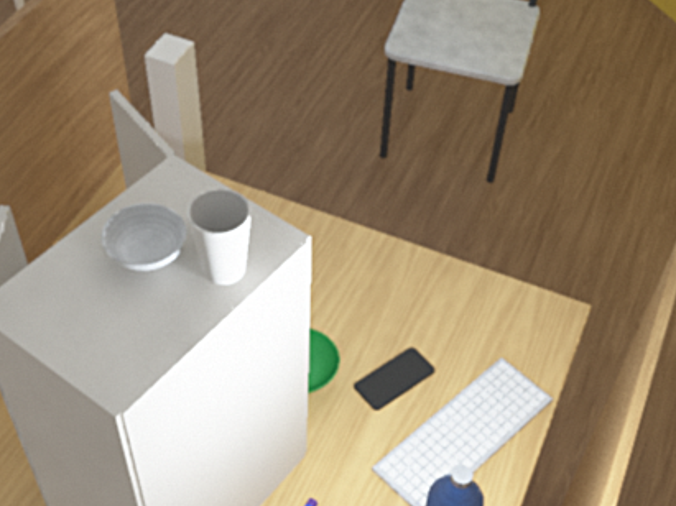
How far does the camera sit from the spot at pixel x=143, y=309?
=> 131 centimeters
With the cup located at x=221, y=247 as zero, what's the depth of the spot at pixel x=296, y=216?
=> 96 centimeters
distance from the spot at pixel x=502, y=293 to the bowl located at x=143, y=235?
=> 95 centimeters
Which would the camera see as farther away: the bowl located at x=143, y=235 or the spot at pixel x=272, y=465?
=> the spot at pixel x=272, y=465
